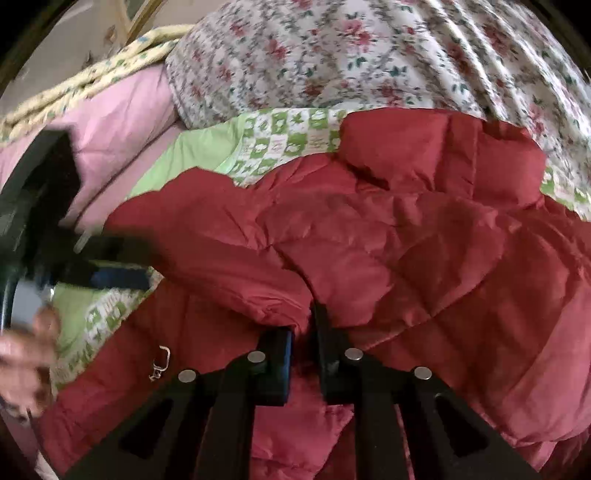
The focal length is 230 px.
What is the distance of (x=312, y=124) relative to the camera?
0.330 m

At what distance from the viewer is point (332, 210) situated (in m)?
0.154

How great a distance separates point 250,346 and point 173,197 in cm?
23.8

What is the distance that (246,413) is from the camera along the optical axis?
0.159ft

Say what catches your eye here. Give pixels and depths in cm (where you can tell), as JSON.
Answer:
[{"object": "bed", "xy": [292, 137], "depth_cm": 35.8}, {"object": "flowered bedding", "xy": [332, 52]}, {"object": "sleeve", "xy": [236, 266]}]

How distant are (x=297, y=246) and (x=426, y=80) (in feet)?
0.950

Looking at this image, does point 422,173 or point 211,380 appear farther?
point 422,173

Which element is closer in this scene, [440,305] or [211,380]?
[211,380]

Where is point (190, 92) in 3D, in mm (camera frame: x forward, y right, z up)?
(422, -278, 409)

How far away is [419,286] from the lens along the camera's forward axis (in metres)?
0.108

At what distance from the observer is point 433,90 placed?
0.680 feet

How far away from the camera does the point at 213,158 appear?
0.453 metres

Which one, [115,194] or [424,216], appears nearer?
[424,216]

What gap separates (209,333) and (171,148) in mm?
635

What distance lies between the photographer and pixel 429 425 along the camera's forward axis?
3.8cm

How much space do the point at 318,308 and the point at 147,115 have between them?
0.636 m

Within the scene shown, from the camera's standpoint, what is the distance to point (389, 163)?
21.2 cm

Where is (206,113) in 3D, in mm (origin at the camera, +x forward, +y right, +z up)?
(465, -239, 356)
